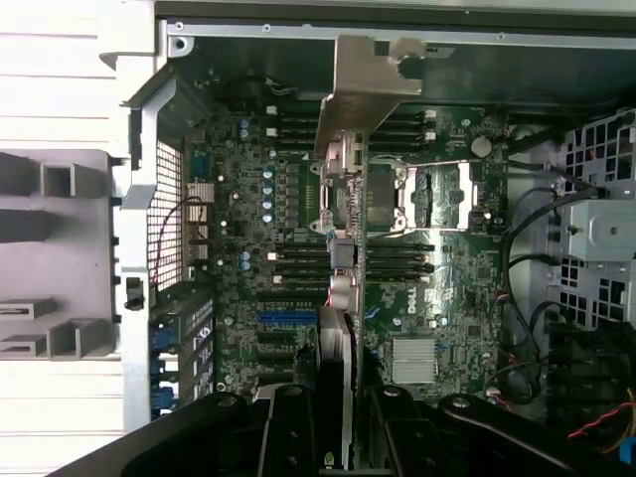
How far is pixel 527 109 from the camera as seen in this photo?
38.1 centimetres

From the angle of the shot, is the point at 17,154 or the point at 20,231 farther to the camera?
the point at 17,154

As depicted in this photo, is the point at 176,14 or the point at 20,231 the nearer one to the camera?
the point at 176,14

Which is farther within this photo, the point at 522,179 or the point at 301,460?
the point at 522,179

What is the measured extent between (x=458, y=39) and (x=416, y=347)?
27.0 cm

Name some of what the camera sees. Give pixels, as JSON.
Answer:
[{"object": "gpu", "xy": [343, 288]}]

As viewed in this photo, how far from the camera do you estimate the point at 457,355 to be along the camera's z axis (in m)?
0.39

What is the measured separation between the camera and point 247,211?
375 millimetres

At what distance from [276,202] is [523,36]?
0.23m

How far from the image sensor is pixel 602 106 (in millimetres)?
368

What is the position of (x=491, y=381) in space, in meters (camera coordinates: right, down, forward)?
(0.175, 0.139, 0.390)

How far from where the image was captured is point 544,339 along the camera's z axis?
0.38m

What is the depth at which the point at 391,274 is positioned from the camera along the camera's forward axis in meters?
0.38

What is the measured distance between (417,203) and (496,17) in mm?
178

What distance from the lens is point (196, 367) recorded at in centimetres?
32.1

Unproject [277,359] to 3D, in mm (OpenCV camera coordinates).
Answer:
(-39, 114, 383)

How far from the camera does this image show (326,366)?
0.13 m

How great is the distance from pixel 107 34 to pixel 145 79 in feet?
0.10
